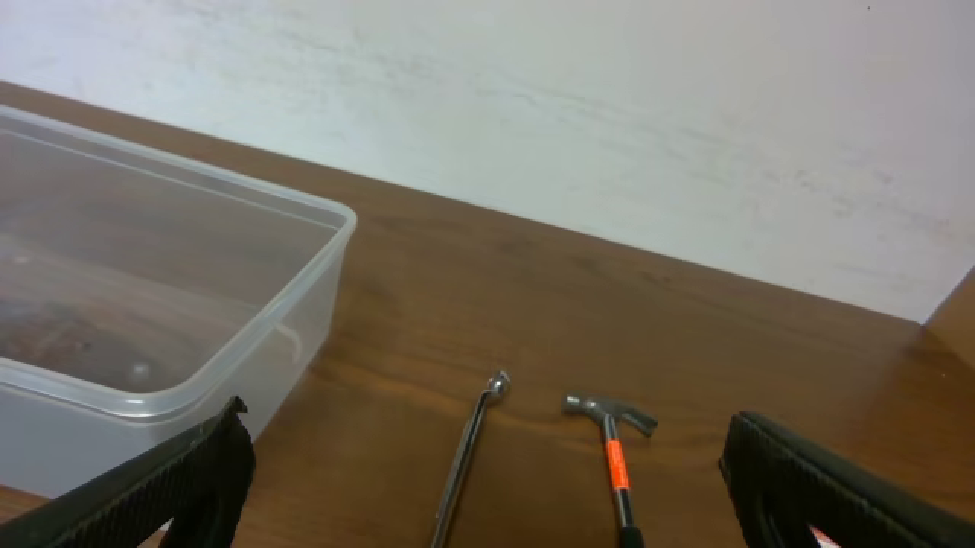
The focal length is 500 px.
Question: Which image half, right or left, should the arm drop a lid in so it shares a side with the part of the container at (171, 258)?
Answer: left

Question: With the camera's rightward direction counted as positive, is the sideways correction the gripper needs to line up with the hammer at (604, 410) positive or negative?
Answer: positive

